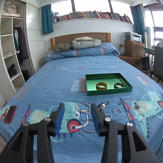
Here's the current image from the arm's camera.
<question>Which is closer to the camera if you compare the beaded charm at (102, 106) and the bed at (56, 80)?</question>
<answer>beaded charm</answer>
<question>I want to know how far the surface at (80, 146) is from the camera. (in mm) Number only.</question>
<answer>210</answer>
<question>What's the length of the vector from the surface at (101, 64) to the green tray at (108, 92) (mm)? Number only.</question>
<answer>607</answer>
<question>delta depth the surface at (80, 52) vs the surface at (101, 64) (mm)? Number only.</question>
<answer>466</answer>
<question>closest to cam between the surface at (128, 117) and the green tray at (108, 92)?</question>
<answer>surface at (128, 117)</answer>
